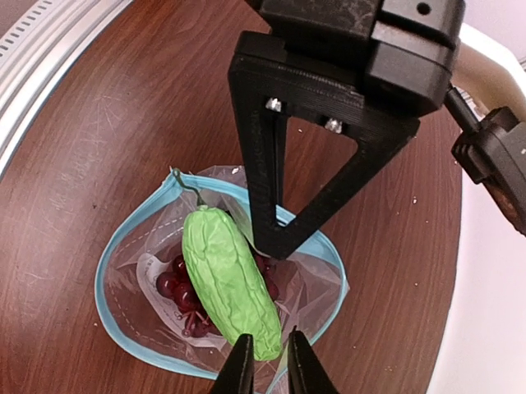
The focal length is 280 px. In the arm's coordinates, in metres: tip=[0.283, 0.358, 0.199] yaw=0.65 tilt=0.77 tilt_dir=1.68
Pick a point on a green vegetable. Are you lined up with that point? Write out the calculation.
Green vegetable: pixel (225, 277)
Where the gripper would land if lowered vertically: (239, 325)
Gap right in the image ≈ -0.005 m
Gap up in the image ≈ 0.024 m
Image right, in the arm's axes = (cos(yaw), sin(yaw)) = (cos(0.65), sin(0.65)) = (0.796, 0.605)
Image up, in the arm's axes = (-sin(yaw), cos(yaw)) = (-0.605, 0.796)
Move = gap right × image right + gap up × image up = -0.005 × (0.796, 0.605) + 0.024 × (-0.605, 0.796) = (-0.018, 0.016) m
New position = tip + move = (0.283, 0.358) + (-0.018, 0.016) = (0.265, 0.374) m
Distance to move = √((-0.018)² + 0.016²) = 0.024 m
Lined up (within 0.02 m)? 0.024 ≥ 0.02, so no
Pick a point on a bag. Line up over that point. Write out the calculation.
Bag: pixel (140, 319)
Where the gripper would land if lowered vertically: (239, 325)
Gap right in the image ≈ -0.047 m
Gap up in the image ≈ -0.027 m, after correcting for the viewing angle (in raw pixels, the point is above the landing spot)
Image right, in the arm's axes = (cos(yaw), sin(yaw)) = (cos(0.65), sin(0.65)) = (0.796, 0.605)
Image up, in the arm's axes = (-sin(yaw), cos(yaw)) = (-0.605, 0.796)
Move = gap right × image right + gap up × image up = -0.047 × (0.796, 0.605) + (-0.027) × (-0.605, 0.796) = (-0.021, -0.050) m
New position = tip + move = (0.283, 0.358) + (-0.021, -0.050) = (0.262, 0.308) m
Distance to move = √((-0.021)² + (-0.050)²) = 0.054 m
Lined up to begin with (within 0.02 m)? 0.054 ≥ 0.02, so no
